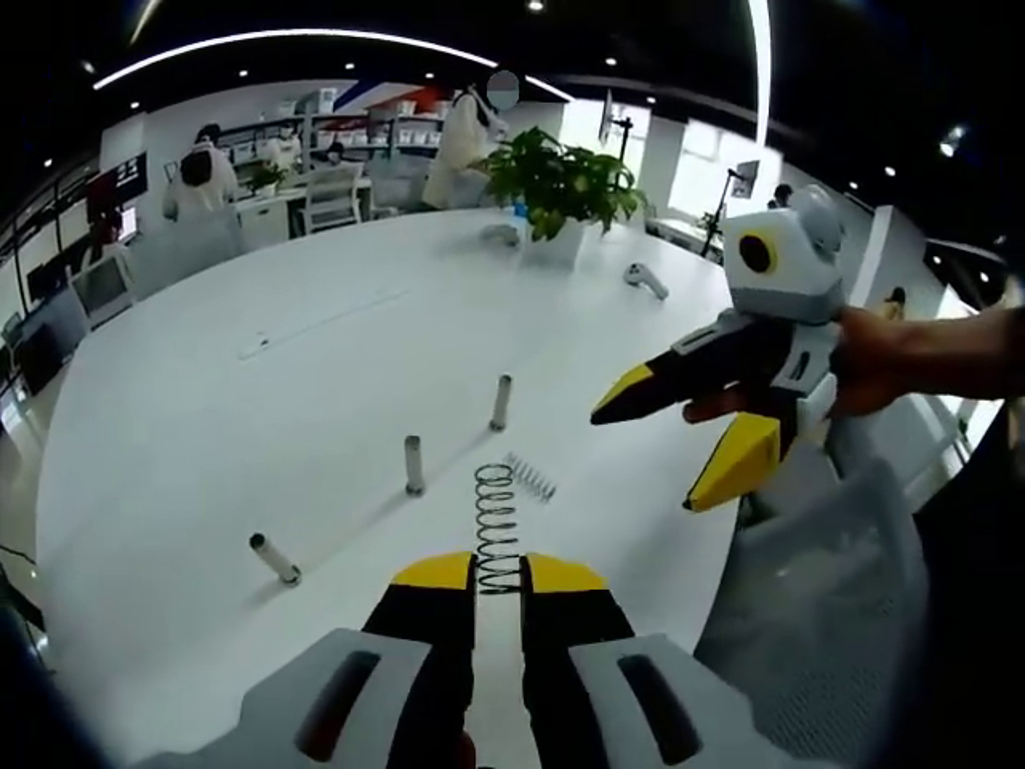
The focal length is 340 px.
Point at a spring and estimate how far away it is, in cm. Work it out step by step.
Location: (529, 476)
Edge pixels: (504, 458), (552, 496)
Apparent size = sqrt((552 - 504)^2 + (496 - 458)^2) = 61 px
Actual size ≈ 5.4 cm
Depth = focal length * actual size / apparent size = 340 * 5.4 / 61 = 30.1 cm
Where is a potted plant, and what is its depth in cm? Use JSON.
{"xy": [265, 180], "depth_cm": 207.8}
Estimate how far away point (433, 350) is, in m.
0.415
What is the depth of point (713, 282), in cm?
104.0
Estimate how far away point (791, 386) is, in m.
0.114
